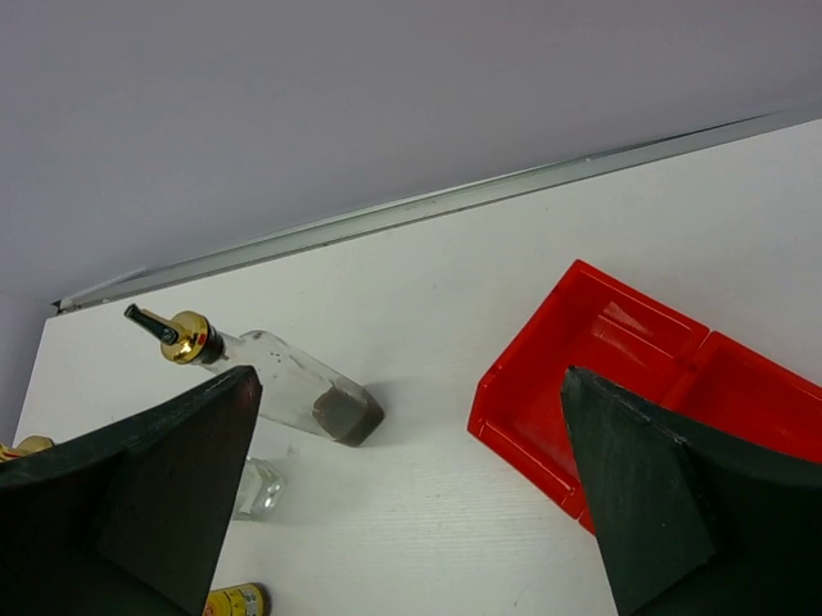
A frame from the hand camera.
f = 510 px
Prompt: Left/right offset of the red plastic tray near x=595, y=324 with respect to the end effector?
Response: Right: 17.6 cm.

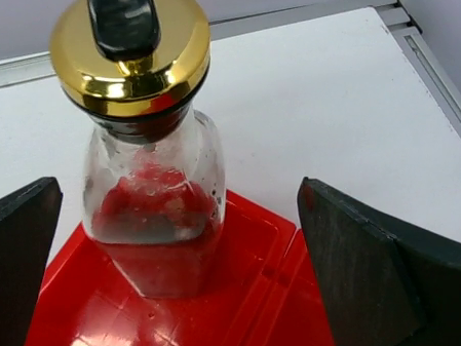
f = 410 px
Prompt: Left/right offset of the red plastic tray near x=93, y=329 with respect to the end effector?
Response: Left: 5.7 cm.

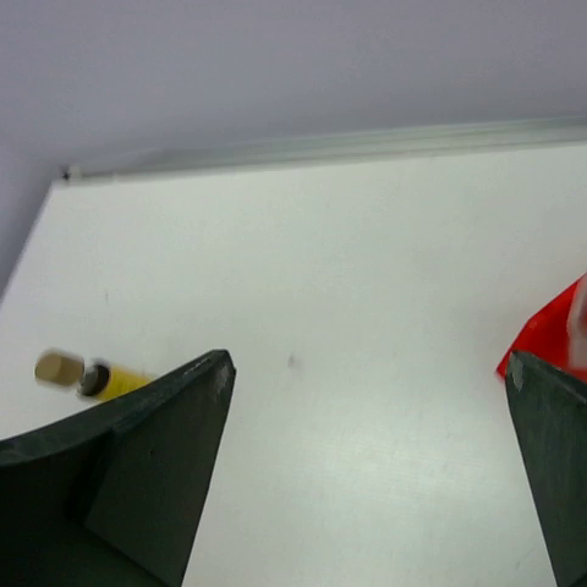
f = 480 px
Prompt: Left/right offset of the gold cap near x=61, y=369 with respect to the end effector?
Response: Left: 25.3 cm.

